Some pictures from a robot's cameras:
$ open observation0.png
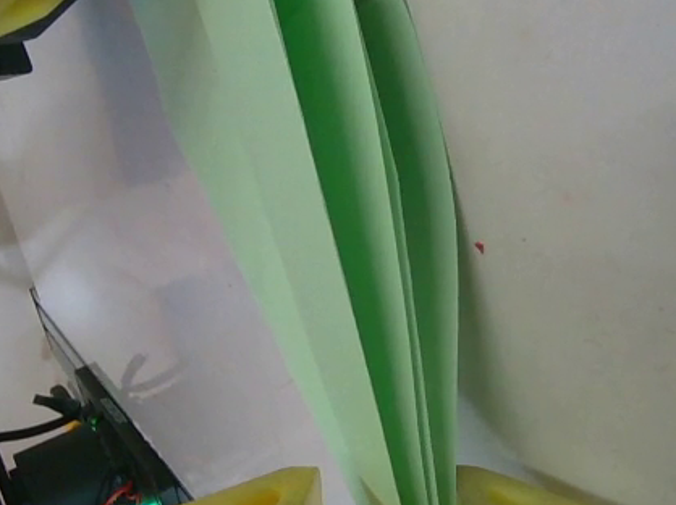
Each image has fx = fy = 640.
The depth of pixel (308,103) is 9 centimeters.
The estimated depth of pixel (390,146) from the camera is 9 centimeters.
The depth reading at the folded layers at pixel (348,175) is 8 centimeters.
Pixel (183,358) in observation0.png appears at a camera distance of 24 centimeters.
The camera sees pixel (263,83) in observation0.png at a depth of 9 centimeters.
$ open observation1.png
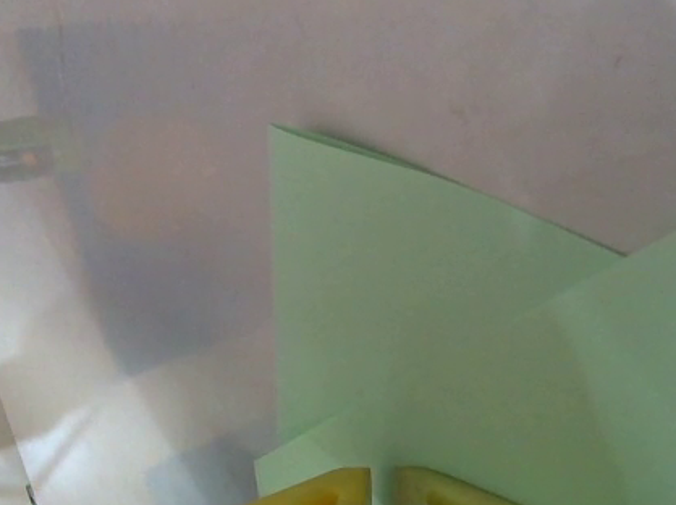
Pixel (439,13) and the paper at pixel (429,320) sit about 4 centimeters from each other.
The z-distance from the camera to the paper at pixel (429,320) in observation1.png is 8 centimeters.
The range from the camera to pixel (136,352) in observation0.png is 32 centimeters.
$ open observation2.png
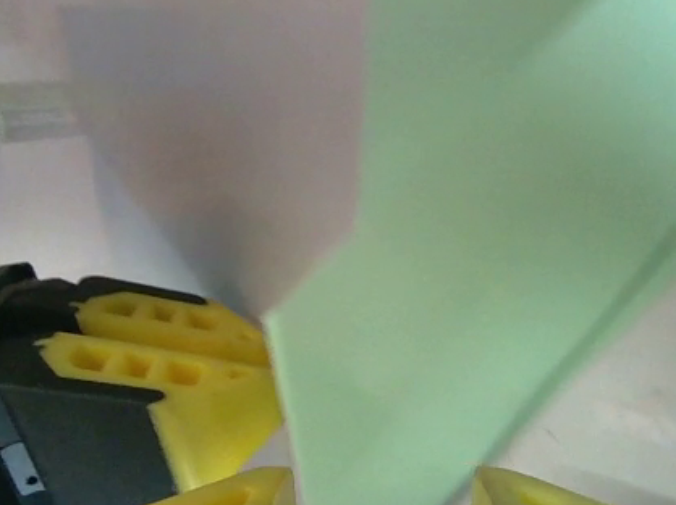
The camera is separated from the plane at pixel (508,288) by 12 centimeters.
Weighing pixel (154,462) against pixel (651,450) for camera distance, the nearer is pixel (651,450).
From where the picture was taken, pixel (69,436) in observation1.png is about 36 centimeters away.
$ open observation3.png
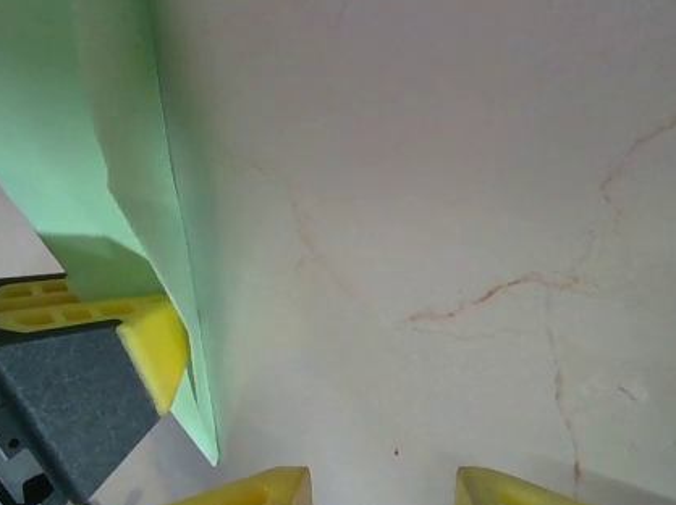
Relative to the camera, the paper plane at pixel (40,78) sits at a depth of 18 centimeters.
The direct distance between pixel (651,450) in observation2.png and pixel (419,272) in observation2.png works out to 6 centimeters.
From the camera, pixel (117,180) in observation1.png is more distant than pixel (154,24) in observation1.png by 4 centimeters.
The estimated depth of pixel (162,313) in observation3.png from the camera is 21 centimeters.
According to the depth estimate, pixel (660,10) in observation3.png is 8 centimeters from the camera.
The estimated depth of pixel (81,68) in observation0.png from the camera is 23 centimeters.
